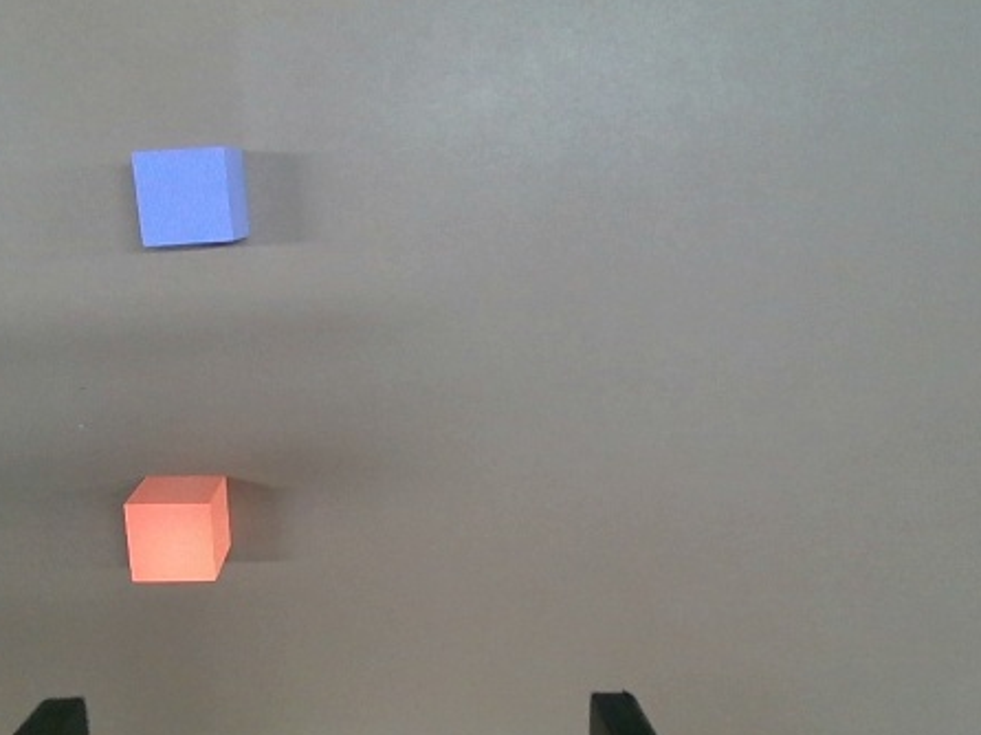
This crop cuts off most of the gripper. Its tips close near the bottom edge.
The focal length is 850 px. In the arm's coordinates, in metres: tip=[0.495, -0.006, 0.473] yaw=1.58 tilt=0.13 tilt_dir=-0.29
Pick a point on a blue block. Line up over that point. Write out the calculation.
Blue block: pixel (194, 185)
Spot straight below the gripper: (400, 326)
Gap right in the image ≈ -0.130 m
Gap up in the image ≈ 0.101 m
Image right, in the arm's axes = (cos(yaw), sin(yaw)) = (cos(1.58), sin(1.58)) = (-0.009, 1.000)
Image up, in the arm's axes = (-sin(yaw), cos(yaw)) = (-1.000, -0.009)
Move = gap right × image right + gap up × image up = -0.130 × (-0.009, 1.000) + 0.101 × (-1.000, -0.009) = (-0.100, -0.131) m
Target = tip + move = (0.495, -0.006) + (-0.100, -0.131) = (0.395, -0.137) m
Distance to move = √((-0.100)² + (-0.131)²) = 0.165 m
Lined up before moving (within 0.02 m)? 0.165 ≥ 0.02, so no
